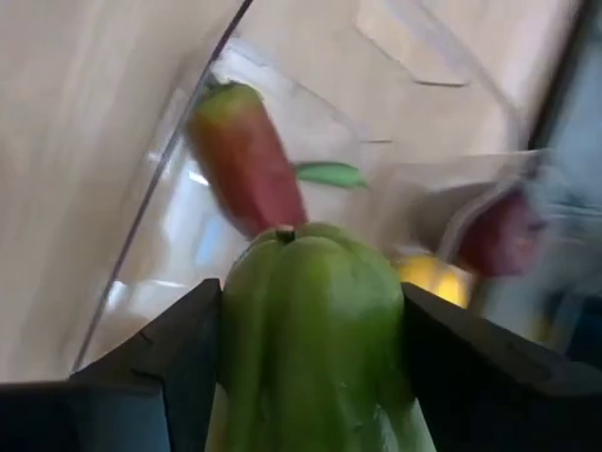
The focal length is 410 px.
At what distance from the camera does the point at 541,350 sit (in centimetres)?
7.3

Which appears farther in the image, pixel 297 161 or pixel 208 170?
pixel 297 161

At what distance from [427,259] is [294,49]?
0.588ft

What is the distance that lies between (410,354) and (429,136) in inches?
11.16

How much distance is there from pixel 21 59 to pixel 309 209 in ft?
0.616

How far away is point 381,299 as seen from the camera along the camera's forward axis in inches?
3.57

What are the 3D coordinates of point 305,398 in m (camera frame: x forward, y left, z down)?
(0.080, -0.001, 0.034)

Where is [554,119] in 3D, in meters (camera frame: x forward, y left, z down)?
(0.417, -0.249, -0.104)

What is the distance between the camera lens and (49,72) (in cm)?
19.2

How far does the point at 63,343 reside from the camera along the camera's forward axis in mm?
217

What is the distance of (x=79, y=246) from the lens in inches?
8.40

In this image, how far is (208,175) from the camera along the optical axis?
0.786 ft

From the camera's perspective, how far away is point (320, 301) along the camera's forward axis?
0.275ft

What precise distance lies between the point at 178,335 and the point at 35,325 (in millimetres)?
186

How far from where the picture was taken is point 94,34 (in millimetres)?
199

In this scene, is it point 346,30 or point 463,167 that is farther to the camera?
point 463,167

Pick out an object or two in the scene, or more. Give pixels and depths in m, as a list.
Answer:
- red-green chilli [243, 158]: 0.220 m

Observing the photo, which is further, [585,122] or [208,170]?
[585,122]
